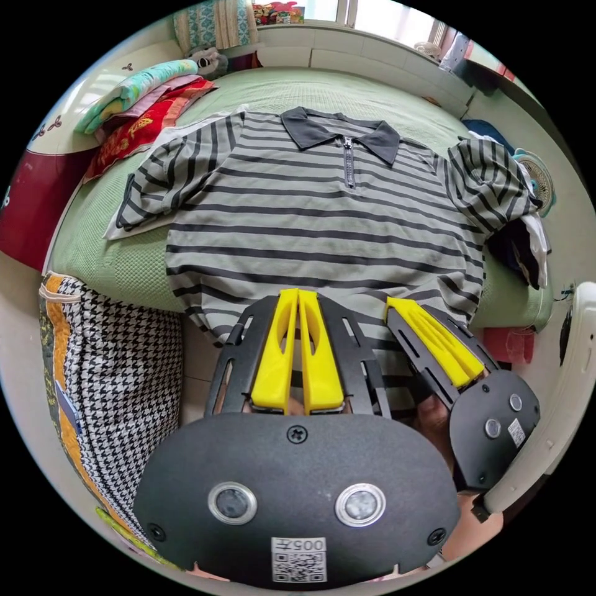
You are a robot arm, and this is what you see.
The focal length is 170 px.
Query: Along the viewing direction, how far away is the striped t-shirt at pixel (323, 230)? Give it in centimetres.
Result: 25.5 centimetres.
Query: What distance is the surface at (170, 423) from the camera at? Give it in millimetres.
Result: 478 millimetres.
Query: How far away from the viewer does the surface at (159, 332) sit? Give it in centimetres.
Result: 47.4 centimetres.
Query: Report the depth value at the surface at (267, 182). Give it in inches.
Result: 10.3 inches.
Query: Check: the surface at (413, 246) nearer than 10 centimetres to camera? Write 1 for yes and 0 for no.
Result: 0
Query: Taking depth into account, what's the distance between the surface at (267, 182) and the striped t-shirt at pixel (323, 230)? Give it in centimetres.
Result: 13.5 centimetres.
